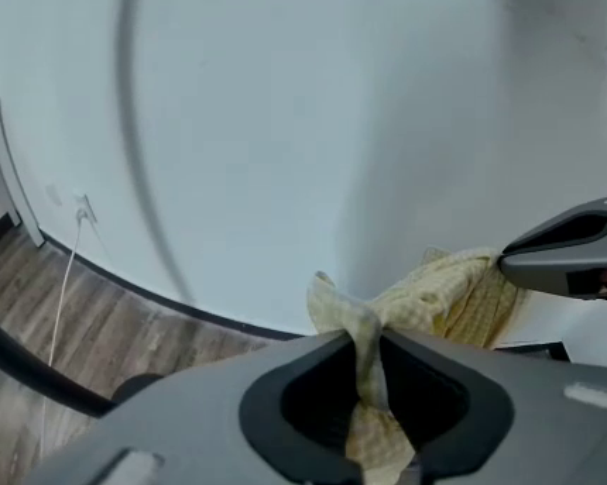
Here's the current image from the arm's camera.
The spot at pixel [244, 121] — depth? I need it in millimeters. 280 mm
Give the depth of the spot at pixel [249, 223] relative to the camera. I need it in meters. 0.400 m
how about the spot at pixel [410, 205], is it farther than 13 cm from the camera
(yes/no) yes
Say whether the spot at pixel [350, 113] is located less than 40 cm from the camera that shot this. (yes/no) yes
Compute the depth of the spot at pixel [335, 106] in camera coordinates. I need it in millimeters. 236 mm
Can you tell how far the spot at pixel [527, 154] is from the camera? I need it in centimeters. 18.2 cm
